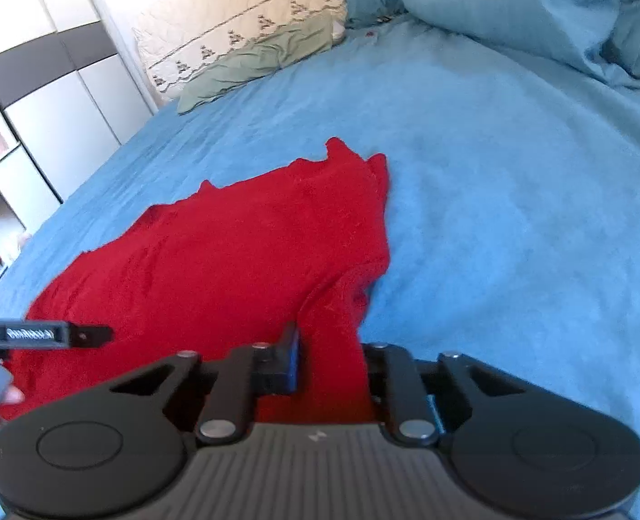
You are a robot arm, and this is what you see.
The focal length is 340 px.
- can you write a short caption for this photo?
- a gripper reaches over a red cloth on a bed with blue bedding.
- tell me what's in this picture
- a black gripper is at a piece of red fabric lying on a blue bedspread, with pillows at the far end and white and grey cabinets off to the left.
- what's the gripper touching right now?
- a red cloth
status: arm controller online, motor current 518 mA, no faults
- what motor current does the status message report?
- the motor current is reported as 518 mA.
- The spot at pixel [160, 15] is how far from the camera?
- Roughly 43.9 in.
